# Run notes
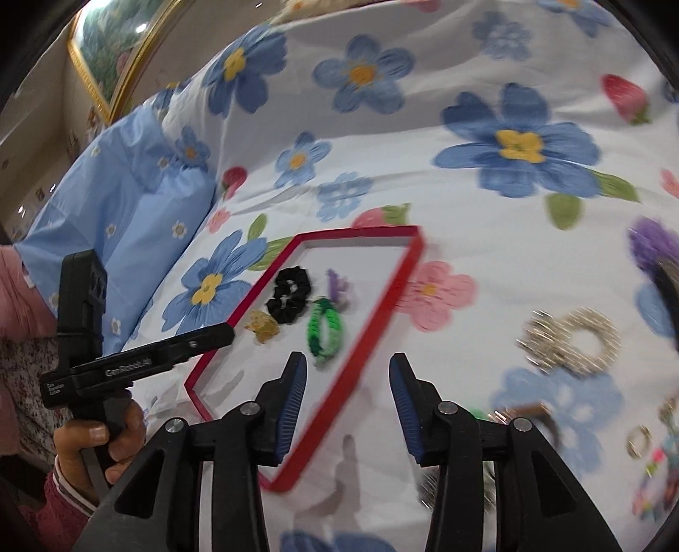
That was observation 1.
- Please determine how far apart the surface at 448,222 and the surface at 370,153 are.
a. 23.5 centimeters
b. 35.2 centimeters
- a. 23.5 centimeters
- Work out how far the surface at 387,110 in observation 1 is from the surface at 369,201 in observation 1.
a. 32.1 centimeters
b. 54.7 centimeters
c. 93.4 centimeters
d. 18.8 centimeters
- d. 18.8 centimeters
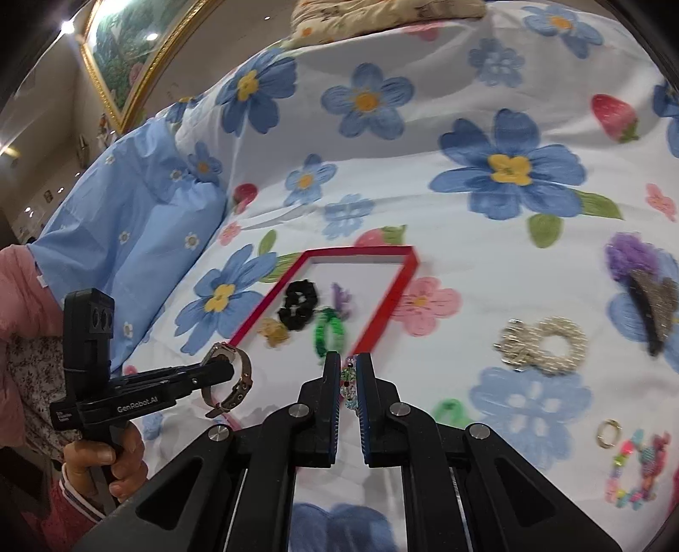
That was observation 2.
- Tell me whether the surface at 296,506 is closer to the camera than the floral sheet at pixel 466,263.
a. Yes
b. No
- a. Yes
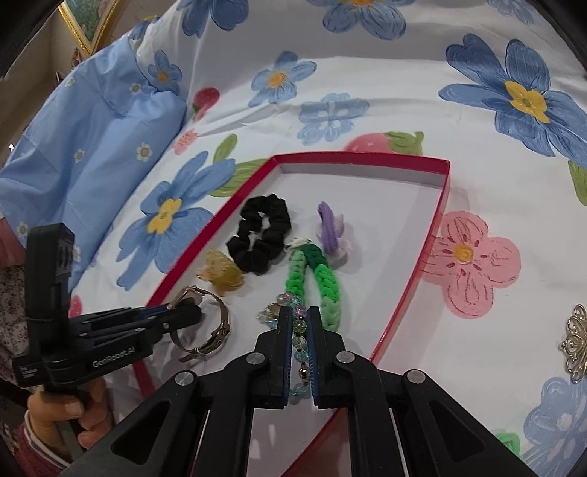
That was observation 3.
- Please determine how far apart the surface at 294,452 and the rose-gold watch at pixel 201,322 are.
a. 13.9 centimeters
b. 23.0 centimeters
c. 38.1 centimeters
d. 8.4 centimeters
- a. 13.9 centimeters
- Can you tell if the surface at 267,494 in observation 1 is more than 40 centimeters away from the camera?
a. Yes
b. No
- b. No
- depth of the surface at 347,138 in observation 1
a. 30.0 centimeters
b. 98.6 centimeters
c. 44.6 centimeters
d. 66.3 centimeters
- c. 44.6 centimeters
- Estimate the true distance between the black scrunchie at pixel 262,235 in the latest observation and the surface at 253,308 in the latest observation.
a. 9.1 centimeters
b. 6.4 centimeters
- b. 6.4 centimeters
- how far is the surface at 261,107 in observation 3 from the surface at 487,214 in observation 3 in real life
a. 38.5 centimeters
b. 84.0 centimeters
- a. 38.5 centimeters
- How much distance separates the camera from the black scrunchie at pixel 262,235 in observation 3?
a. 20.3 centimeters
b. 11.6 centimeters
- a. 20.3 centimeters
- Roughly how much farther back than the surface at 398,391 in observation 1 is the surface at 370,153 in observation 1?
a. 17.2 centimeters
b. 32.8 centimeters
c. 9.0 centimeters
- b. 32.8 centimeters
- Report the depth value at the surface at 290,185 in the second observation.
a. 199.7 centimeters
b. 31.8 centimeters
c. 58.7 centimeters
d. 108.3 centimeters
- c. 58.7 centimeters
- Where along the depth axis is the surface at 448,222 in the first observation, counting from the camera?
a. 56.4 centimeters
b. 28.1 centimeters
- b. 28.1 centimeters
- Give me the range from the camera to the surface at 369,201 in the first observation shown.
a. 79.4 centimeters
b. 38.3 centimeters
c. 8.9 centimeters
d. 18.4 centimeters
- b. 38.3 centimeters
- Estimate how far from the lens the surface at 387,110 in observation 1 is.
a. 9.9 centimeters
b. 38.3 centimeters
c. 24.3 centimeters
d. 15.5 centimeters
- b. 38.3 centimeters
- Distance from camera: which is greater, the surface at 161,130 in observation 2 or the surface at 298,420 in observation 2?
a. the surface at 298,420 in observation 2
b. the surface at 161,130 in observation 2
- b. the surface at 161,130 in observation 2
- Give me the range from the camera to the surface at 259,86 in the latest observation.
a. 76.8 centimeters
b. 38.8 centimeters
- b. 38.8 centimeters
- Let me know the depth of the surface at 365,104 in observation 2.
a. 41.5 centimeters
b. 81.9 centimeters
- a. 41.5 centimeters
